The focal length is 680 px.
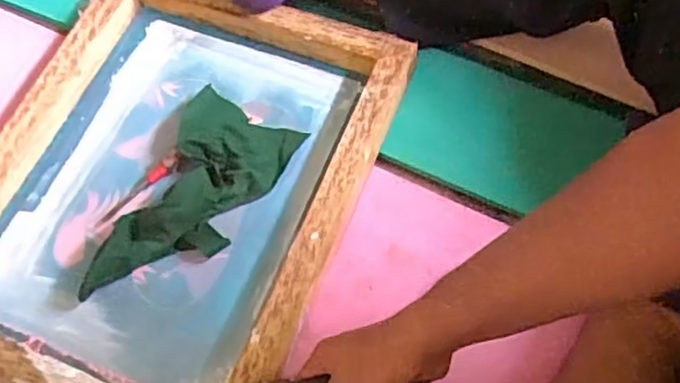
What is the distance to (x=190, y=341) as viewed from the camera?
625 millimetres

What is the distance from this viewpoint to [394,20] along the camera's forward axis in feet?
2.42

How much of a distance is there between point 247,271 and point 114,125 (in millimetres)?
231

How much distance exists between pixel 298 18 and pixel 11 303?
0.41 m

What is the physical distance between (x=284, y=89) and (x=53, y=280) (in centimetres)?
30.5

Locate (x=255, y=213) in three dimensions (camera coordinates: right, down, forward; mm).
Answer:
(-84, 22, 669)

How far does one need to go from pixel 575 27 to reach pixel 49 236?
568 mm

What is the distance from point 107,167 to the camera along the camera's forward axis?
2.321 feet

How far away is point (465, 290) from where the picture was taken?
0.48 m

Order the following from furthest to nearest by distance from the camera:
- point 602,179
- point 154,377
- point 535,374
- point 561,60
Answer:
point 561,60
point 154,377
point 535,374
point 602,179

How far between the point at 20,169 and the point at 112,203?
3.70 inches

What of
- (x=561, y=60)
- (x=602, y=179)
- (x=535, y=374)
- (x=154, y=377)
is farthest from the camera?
(x=561, y=60)

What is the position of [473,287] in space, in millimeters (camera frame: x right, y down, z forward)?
(95, 68, 479)

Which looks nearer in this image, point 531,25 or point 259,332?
point 259,332

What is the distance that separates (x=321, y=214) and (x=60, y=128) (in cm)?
30.5

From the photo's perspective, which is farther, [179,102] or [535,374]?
[179,102]

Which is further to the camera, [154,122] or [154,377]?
[154,122]

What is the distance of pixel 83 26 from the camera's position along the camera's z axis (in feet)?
2.44

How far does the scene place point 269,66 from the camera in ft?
2.46

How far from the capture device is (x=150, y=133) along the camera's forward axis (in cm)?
72.4

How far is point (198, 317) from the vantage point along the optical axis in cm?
63.6

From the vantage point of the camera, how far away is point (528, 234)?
463 mm

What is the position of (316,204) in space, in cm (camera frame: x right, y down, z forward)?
(-2.2, 1.2, 63.5)
